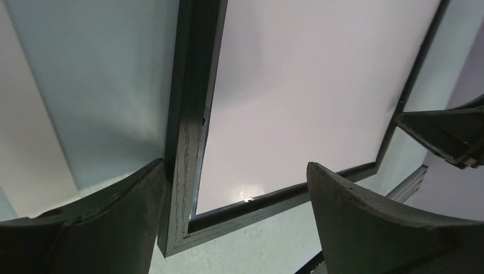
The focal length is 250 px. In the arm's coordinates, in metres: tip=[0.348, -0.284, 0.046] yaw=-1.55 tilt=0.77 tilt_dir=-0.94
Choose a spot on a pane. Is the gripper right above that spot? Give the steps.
Pane: at (318, 55)
Going straight down, the gripper lands at: (215, 149)
Offset right in the image ≈ 0.102 m
Offset up in the image ≈ 0.052 m
Image right, in the arm's axes = (cos(yaw), sin(yaw)) = (cos(-1.55), sin(-1.55)) = (0.021, -1.000)
Image up, in the arm's axes = (-sin(yaw), cos(yaw)) = (1.000, 0.021)
Move = offset right · image right + offset up · image up = 0.102 · (0.021, -1.000) + 0.052 · (1.000, 0.021) = (0.054, -0.101) m
Goal = tip + move = (0.348, -0.284) + (0.054, -0.101) = (0.402, -0.385) m
Length of the move = √(0.054² + (-0.101)²) = 0.115 m
Lined up (within 0.02 m)? 0.115 ≥ 0.02, so no
